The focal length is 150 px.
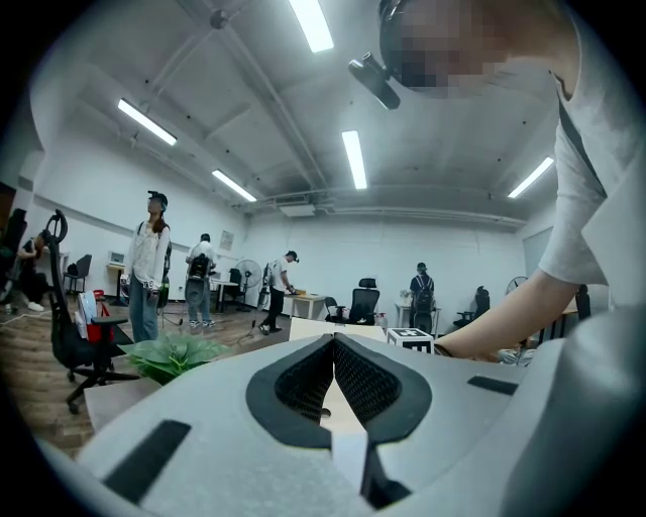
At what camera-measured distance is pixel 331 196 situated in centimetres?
341.1

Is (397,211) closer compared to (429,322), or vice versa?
(429,322)

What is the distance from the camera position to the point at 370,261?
346.2 centimetres

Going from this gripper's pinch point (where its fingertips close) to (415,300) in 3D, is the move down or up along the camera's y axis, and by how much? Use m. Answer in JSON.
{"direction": "down", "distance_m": 0.668}

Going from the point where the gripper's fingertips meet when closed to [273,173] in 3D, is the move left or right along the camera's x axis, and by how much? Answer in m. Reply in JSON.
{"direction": "left", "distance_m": 1.308}

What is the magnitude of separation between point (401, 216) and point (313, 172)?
2.32 meters

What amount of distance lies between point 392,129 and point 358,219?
6.953ft

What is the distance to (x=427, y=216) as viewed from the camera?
2998 mm

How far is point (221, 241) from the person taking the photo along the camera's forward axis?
3.88 m

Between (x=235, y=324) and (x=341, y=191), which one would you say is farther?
(x=341, y=191)

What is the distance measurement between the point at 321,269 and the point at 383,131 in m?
3.16

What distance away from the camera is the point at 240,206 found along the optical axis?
13.488 ft

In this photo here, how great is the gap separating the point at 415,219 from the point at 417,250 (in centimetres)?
78.2

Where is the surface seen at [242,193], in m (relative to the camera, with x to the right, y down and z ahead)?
(-1.890, -1.454, 2.967)

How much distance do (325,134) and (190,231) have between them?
3.76 m

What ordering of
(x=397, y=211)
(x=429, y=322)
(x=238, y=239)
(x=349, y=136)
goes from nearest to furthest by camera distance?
(x=349, y=136) → (x=429, y=322) → (x=397, y=211) → (x=238, y=239)

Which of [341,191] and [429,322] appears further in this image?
[341,191]

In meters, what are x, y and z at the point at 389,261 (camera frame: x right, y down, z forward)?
(1.393, 0.049, 3.353)

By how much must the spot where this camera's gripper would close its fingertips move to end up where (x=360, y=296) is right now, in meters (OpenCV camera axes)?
(0.561, 0.601, 2.474)

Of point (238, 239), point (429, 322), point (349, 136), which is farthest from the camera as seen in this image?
point (238, 239)

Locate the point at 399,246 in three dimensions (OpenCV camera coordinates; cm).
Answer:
(164.6, -28.0, 334.7)

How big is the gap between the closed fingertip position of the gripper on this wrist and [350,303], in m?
3.47

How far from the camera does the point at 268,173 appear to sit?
3197 mm

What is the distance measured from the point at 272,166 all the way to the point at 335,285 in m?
3.11

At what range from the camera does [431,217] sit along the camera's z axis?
299.5 cm

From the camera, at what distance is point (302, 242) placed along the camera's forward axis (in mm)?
4030

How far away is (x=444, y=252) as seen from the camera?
3.04 meters
